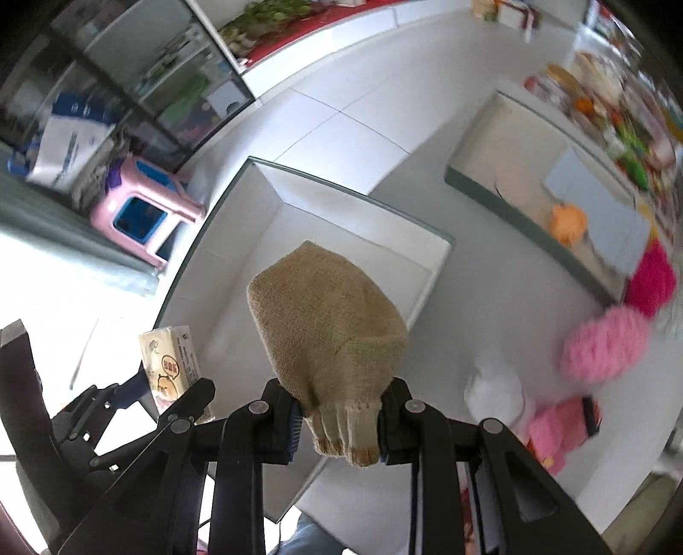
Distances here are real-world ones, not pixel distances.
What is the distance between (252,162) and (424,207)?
0.593 feet

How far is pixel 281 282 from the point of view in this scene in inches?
3.35

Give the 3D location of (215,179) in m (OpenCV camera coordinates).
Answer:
(-0.548, -0.517, 1.043)

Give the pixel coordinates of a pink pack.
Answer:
(555, 427)

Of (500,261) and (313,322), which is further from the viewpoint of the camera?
(500,261)

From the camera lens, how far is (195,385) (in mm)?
139

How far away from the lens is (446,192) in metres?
0.259

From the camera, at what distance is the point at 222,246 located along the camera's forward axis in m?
0.238

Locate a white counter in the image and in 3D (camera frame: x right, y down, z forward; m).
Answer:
[448,320], at (0.110, 0.028, 0.238)

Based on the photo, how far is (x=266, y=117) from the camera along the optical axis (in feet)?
3.467

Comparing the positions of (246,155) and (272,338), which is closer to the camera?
(272,338)

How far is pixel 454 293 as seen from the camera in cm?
24.1

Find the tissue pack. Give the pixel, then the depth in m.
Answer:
(171,367), 0.139 m

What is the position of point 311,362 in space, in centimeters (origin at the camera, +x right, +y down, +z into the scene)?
(-0.7, 2.2, 7.9)

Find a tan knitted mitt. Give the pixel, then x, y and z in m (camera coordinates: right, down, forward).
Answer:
[327,337], at (-0.002, 0.014, 0.079)

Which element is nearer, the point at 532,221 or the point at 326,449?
the point at 326,449

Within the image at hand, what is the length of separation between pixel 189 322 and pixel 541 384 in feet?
1.235

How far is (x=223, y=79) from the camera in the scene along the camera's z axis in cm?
82.9

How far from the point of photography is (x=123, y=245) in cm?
80.6

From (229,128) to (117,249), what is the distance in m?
0.806

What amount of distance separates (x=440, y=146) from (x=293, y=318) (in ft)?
0.983
